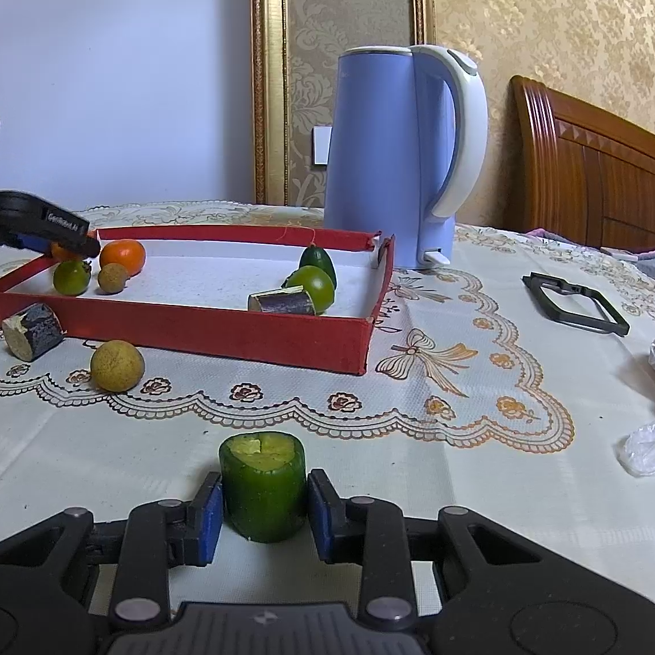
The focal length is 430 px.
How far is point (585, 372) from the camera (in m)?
0.244
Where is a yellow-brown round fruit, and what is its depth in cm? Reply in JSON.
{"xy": [116, 365], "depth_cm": 22.5}
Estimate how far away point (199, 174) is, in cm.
97.7
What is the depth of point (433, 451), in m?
0.192
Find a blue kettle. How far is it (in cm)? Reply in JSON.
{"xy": [394, 154], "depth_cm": 35.7}
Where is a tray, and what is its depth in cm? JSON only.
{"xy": [211, 335], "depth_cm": 25.6}
